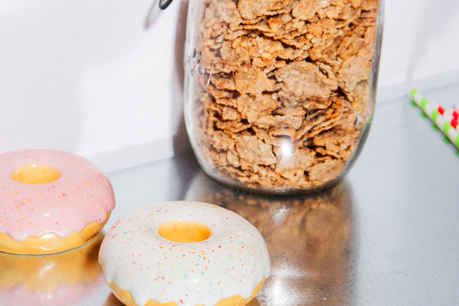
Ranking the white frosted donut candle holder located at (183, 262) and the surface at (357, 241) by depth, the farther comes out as the surface at (357, 241).
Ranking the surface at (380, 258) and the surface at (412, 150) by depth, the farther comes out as the surface at (412, 150).
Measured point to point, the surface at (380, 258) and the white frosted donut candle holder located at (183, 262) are 15 cm apart.
